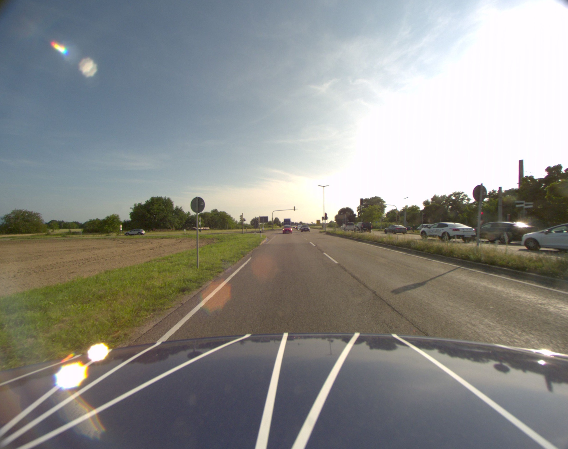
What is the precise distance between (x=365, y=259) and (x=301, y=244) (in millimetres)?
7293

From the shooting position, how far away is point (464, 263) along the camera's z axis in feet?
22.8

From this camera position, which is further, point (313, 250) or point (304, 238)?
point (304, 238)

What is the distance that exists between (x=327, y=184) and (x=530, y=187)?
82.9 feet

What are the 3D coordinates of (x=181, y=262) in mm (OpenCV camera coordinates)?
(-4824, 1807, 10013)

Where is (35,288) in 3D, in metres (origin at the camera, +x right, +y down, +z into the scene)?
(-9.21, 2.38, 7.91)

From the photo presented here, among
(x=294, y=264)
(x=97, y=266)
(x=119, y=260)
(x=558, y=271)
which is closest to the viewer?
(x=558, y=271)

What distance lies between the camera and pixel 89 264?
39.3 ft

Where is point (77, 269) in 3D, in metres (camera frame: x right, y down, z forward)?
(-10.46, 2.27, 10.80)

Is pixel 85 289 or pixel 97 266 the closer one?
pixel 85 289

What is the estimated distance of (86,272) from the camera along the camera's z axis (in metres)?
10.4

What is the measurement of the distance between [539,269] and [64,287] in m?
14.5

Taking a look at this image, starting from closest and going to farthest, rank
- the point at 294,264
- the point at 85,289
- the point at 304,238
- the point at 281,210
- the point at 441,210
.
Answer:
the point at 85,289
the point at 294,264
the point at 304,238
the point at 281,210
the point at 441,210

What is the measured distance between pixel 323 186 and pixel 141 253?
1171 inches

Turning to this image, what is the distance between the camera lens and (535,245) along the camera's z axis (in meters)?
10.5

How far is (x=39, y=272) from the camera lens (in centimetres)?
1013

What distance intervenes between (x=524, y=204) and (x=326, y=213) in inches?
920

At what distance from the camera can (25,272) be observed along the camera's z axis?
10585 mm

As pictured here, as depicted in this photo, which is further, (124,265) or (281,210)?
(281,210)

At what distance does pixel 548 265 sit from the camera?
529 centimetres

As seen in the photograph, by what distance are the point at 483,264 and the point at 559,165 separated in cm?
3124

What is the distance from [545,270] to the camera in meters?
5.05

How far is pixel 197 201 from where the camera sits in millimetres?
7804
